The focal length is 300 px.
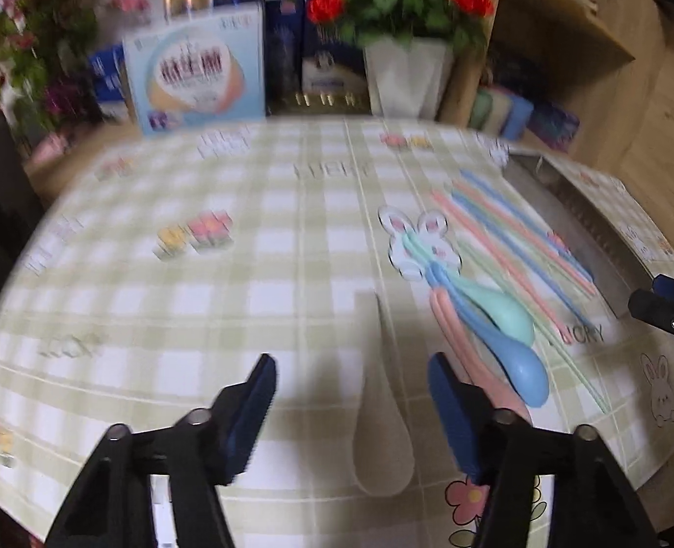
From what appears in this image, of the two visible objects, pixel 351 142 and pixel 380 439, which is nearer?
pixel 380 439

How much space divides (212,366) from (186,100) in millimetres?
517

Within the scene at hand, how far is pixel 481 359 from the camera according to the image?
7.92 inches

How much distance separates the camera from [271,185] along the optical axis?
327 millimetres

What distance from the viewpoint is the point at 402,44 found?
0.321 metres

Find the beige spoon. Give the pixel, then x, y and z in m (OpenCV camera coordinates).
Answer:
(383, 444), at (0.025, 0.096, 0.150)

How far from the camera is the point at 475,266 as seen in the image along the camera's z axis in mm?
264

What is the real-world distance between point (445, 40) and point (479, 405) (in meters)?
0.472

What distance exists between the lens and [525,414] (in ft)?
0.545

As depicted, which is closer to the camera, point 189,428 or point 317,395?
point 189,428

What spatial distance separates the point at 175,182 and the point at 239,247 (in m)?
0.163

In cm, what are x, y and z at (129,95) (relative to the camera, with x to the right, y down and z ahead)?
(-54.3, -46.1, 53.9)

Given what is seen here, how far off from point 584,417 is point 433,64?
20.04 inches

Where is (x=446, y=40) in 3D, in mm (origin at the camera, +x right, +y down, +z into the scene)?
(155, -346, 325)

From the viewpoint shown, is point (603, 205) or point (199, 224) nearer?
point (199, 224)

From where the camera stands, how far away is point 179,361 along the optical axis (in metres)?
0.188

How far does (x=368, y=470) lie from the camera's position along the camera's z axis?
0.138m

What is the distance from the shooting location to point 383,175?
1.167 feet
